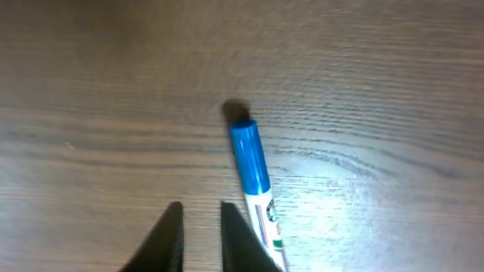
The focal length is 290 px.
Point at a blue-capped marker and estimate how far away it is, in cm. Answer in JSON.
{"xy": [248, 153], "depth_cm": 14.8}
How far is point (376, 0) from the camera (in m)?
0.139
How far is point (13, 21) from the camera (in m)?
0.144
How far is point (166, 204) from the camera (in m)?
0.173
